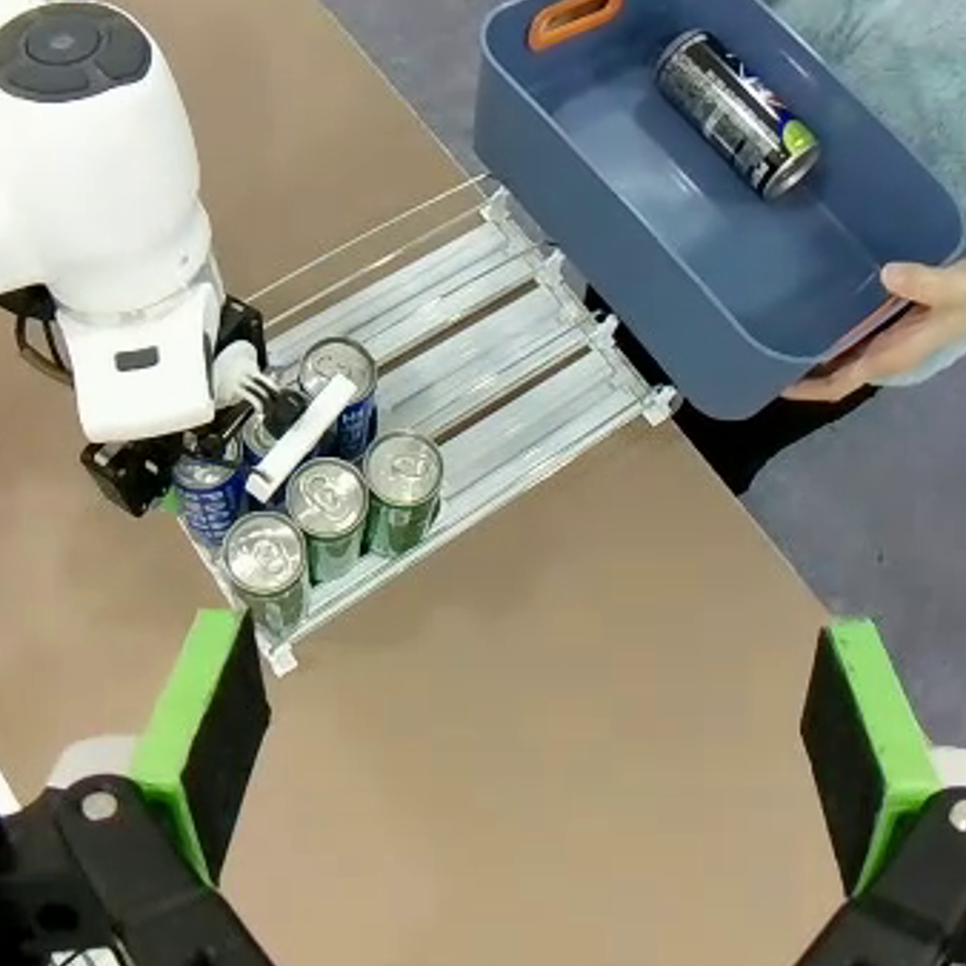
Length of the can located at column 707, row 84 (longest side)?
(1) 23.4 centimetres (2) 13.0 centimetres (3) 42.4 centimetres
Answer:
2
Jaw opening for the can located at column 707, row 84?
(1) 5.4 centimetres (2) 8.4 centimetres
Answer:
1
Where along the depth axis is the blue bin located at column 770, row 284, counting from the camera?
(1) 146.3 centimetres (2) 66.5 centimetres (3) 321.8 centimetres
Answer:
2
